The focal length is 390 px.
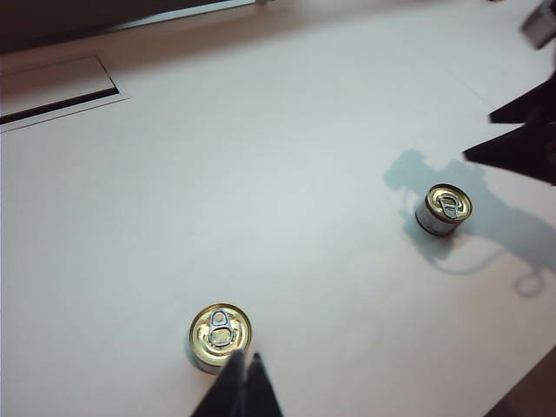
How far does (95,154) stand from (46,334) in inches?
8.72

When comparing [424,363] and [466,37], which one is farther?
[466,37]

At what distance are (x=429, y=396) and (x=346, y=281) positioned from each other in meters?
0.13

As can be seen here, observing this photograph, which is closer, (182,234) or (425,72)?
(182,234)

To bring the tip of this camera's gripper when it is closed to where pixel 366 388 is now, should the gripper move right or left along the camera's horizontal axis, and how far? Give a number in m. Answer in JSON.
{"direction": "right", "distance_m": 0.085}

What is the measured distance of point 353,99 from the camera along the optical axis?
2.031 ft

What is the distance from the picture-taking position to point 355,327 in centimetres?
40.6

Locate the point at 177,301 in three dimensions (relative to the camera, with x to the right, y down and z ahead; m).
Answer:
(-0.108, 0.091, 0.395)

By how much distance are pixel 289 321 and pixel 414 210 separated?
224 mm

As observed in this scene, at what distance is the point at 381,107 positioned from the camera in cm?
61.8

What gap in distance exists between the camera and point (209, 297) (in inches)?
15.82

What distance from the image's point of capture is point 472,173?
562mm

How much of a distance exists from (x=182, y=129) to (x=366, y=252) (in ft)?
0.95

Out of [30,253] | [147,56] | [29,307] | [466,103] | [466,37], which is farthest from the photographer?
[466,37]

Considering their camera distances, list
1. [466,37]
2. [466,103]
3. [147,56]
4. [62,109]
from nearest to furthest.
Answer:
[62,109]
[147,56]
[466,103]
[466,37]

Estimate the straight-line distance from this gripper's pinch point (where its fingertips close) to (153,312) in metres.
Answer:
0.32

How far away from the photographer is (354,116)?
596mm

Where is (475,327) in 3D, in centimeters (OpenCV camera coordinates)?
(20.4, 12.6, 42.5)

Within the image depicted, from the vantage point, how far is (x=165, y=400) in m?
0.34

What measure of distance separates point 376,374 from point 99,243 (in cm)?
31.2

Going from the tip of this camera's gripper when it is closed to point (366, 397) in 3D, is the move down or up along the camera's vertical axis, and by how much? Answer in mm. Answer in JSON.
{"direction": "down", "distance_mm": 137}

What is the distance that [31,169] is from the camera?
1.504 ft

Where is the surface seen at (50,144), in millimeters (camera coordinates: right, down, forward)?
(-286, -79, 484)

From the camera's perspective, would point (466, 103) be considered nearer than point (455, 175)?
No

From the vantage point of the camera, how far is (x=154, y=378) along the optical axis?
352 millimetres

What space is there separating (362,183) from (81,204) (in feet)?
1.12

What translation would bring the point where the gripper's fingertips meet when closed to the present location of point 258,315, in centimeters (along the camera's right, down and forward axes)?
(-1.8, 6.9, 30.3)
